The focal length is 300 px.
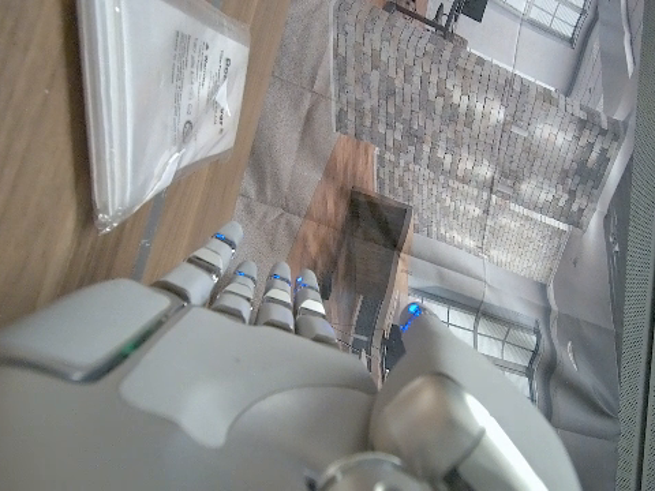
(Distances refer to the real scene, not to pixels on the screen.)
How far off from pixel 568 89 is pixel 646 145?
112.8 cm

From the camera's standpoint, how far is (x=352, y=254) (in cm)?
55.5

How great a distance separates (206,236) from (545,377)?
664mm

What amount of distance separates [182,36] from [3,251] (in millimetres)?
151

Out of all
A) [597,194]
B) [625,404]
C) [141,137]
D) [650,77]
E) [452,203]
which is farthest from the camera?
[650,77]

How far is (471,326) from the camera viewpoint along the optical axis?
57.6 cm

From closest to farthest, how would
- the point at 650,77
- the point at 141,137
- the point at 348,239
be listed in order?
the point at 141,137 < the point at 348,239 < the point at 650,77

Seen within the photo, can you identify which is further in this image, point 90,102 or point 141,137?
point 141,137

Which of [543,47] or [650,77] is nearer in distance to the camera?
[543,47]

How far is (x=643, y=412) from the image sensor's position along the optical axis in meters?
1.138

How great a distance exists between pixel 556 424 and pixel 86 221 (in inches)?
30.72

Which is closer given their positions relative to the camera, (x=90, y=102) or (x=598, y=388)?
(x=90, y=102)

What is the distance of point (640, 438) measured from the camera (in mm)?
1125

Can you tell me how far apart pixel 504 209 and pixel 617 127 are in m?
0.375

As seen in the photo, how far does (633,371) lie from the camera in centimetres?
119.8

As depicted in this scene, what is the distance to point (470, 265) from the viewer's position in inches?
22.89

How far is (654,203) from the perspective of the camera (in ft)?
4.177

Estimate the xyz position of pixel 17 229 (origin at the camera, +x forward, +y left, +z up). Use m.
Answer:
(0.131, 0.131, 0.006)

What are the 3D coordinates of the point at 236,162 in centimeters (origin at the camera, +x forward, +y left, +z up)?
(45.5, 13.4, 11.3)

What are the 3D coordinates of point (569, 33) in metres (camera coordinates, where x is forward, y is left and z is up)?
(0.723, -0.581, 0.469)

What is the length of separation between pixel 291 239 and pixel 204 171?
228 mm

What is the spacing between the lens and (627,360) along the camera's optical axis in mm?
1234

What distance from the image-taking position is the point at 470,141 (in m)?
0.631
